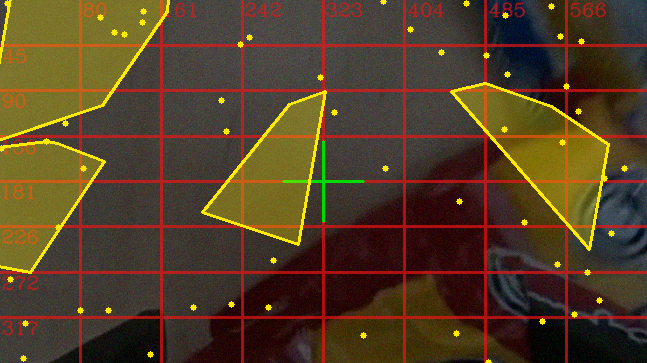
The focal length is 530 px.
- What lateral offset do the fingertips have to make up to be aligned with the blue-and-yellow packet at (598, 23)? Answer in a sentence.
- Centering the tool tip on the blue-and-yellow packet at (598, 23) calls for a sideways translation of 6.1 cm right.
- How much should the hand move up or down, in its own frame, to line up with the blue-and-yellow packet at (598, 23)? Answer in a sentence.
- In the gripper's frame, the blue-and-yellow packet at (598, 23) sits relative to its pointing line, up or down, at 6.3 cm up.
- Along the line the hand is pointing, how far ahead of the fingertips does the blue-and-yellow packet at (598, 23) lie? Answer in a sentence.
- The approach depth from the fingertips to the blue-and-yellow packet at (598, 23) is about 3.6 cm.
